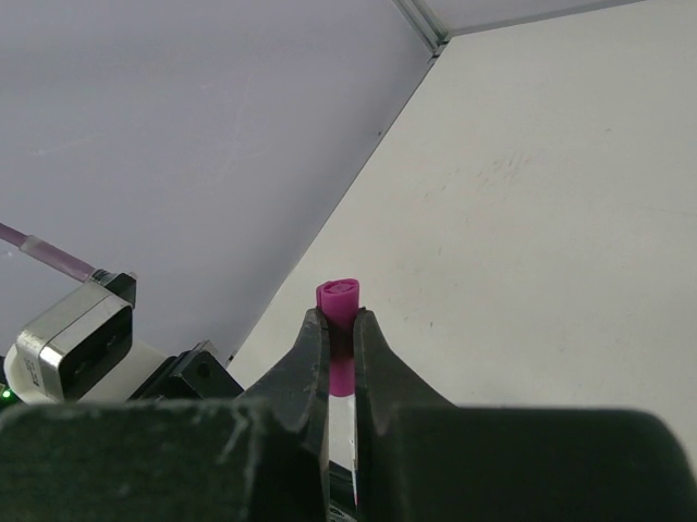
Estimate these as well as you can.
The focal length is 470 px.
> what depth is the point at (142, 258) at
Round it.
67 centimeters
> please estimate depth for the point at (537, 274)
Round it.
42 centimeters
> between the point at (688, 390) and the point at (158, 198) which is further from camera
The point at (158, 198)
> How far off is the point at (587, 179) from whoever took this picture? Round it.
44 centimeters
